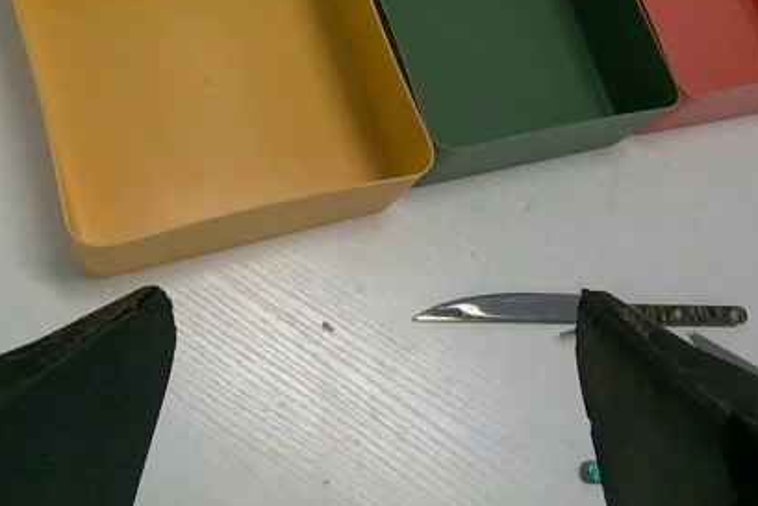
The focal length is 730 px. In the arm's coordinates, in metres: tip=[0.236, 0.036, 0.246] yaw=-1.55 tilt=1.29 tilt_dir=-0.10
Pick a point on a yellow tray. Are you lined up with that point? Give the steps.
Yellow tray: at (228, 104)
Where the gripper would land if lowered straight down: (212, 425)
Gap right in the image: about -0.008 m (measured parallel to the ground, though from here the point appears right of the landing spot)
Gap up in the image: about 0.176 m
Image right, in the arm's axes = (cos(yaw), sin(yaw)) = (cos(-1.55), sin(-1.55)) = (0.021, -1.000)
Image up, in the arm's axes = (-sin(yaw), cos(yaw)) = (1.000, 0.021)
Move = gap right * image right + gap up * image up = -0.008 * (0.021, -1.000) + 0.176 * (1.000, 0.021) = (0.176, 0.012) m
Goal = tip + move = (0.236, 0.036) + (0.176, 0.012) = (0.412, 0.048) m
Distance to move = sqrt(0.176^2 + 0.012^2) = 0.176 m
Lined up (within 0.02 m)? 0.176 >= 0.02, so no
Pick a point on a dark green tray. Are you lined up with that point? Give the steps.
Dark green tray: at (532, 60)
Where the gripper would land if lowered straight down: (212, 425)
Gap right in the image: about 0.191 m
Gap up in the image: about 0.250 m
Image right, in the arm's axes = (cos(yaw), sin(yaw)) = (cos(-1.55), sin(-1.55)) = (0.021, -1.000)
Image up, in the arm's axes = (-sin(yaw), cos(yaw)) = (1.000, 0.021)
Move = gap right * image right + gap up * image up = 0.191 * (0.021, -1.000) + 0.250 * (1.000, 0.021) = (0.254, -0.186) m
Goal = tip + move = (0.236, 0.036) + (0.254, -0.186) = (0.490, -0.150) m
Distance to move = sqrt(0.254^2 + (-0.186)^2) = 0.315 m
Lined up (within 0.02 m)? 0.315 >= 0.02, so no
